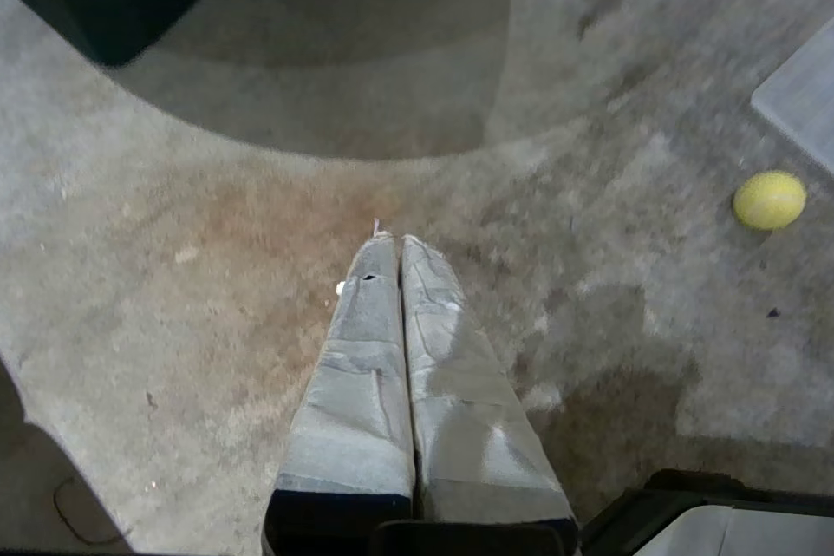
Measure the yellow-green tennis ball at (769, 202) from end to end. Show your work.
Physical size ≈ 6.4 cm
Opposite edges: (769, 172), (769, 230)
Size in pixels = 230 - 172 = 58 px
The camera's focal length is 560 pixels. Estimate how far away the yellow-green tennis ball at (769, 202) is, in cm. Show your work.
Distance from the camera = focal length × physical size / size in pixels = 560 × 6.4 / 58 = 61.8 cm
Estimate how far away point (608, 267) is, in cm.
64.9
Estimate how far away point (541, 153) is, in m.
0.679
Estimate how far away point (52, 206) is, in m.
0.674
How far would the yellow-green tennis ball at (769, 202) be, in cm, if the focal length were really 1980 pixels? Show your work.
Distance from the camera = focal length × physical size / size in pixels = 1980 × 6.4 / 58 = 218.5 cm
